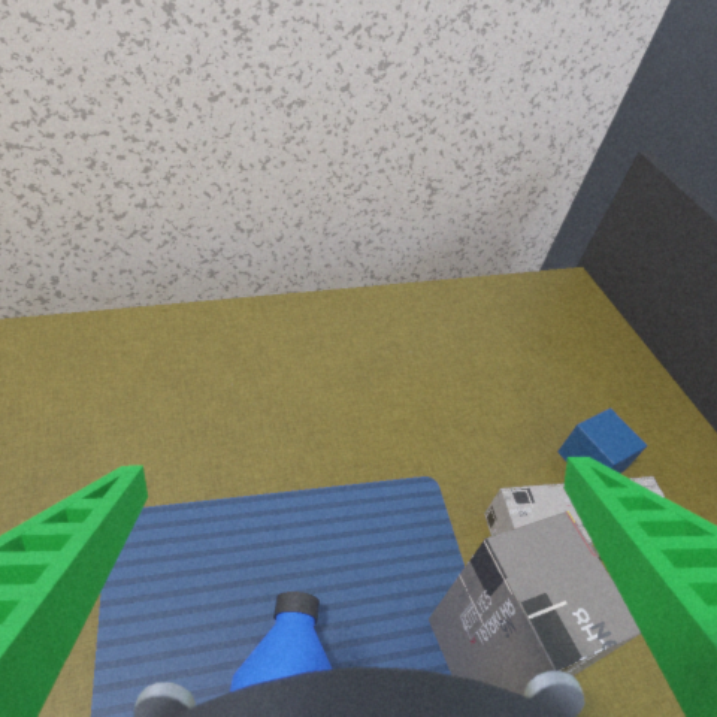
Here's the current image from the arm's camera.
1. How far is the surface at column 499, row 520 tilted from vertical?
~0 degrees.
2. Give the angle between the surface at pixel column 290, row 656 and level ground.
~32 degrees.
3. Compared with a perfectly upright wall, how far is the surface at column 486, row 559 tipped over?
~1 degree.
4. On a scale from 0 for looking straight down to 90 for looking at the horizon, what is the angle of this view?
~43 degrees.
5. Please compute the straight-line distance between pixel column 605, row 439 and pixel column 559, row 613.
~25.1 cm.
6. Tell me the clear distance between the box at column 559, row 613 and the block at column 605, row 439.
~15.0 cm.
